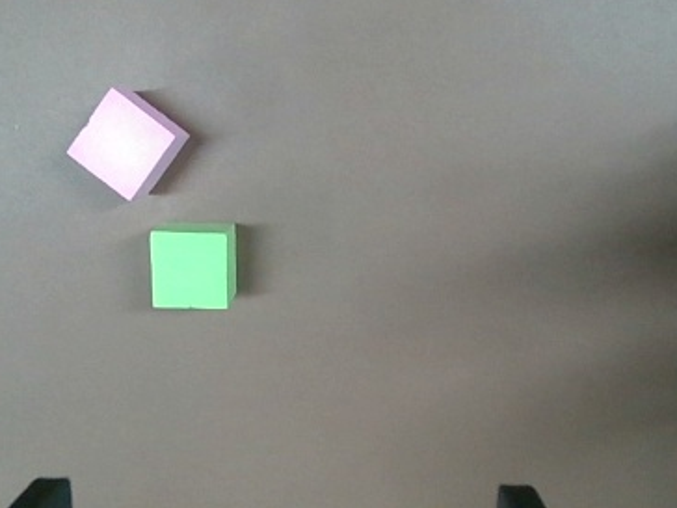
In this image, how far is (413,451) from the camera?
25.53 inches

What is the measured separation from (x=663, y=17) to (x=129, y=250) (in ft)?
1.588

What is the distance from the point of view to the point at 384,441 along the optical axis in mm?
646

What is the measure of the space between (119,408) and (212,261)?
0.182 meters

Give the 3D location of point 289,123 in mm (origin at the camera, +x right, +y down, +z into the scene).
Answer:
(-41, -108, 597)

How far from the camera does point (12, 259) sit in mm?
612

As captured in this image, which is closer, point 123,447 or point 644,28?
point 644,28

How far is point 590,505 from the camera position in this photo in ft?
2.164

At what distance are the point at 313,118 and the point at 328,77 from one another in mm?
35

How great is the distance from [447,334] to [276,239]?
170 mm

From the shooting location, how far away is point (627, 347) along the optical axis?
25.03 inches

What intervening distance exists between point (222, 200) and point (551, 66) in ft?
0.967

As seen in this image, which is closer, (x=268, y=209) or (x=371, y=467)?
(x=268, y=209)

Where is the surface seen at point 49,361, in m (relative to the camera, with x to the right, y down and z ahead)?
(-0.254, 0.095, 0.628)

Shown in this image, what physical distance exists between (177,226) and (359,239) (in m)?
0.155

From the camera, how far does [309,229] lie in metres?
0.613

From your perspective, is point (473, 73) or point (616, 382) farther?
point (616, 382)

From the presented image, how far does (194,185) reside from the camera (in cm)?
60.5

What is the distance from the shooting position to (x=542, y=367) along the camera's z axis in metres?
0.637

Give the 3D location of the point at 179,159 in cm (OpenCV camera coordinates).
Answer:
(-13.3, -7.9, 60.1)

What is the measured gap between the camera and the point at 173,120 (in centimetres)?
59.5
